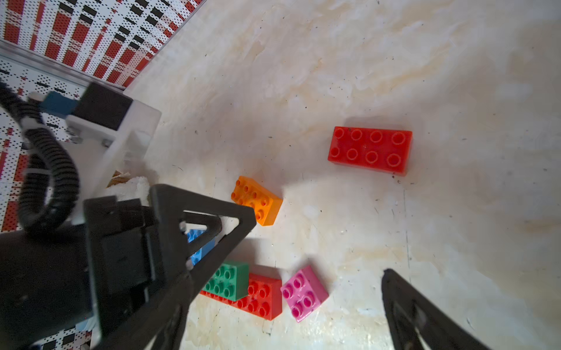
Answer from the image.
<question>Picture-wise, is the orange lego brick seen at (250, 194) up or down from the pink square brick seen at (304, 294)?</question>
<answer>up</answer>
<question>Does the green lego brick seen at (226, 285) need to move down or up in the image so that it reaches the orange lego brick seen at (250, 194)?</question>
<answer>up</answer>
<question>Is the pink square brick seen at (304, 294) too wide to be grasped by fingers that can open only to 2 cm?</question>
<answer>yes</answer>
